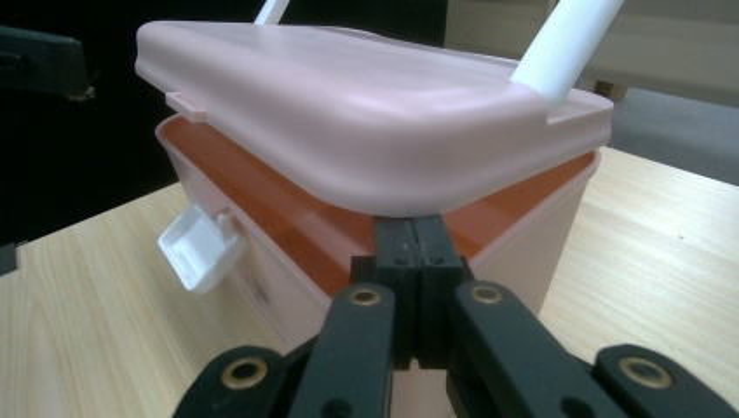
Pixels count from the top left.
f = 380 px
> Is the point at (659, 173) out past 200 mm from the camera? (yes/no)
Yes
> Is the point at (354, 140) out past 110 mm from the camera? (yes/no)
No
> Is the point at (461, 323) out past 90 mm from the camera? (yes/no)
No
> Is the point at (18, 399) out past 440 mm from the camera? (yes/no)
No
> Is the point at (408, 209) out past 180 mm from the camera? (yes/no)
No
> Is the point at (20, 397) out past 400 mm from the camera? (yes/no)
No
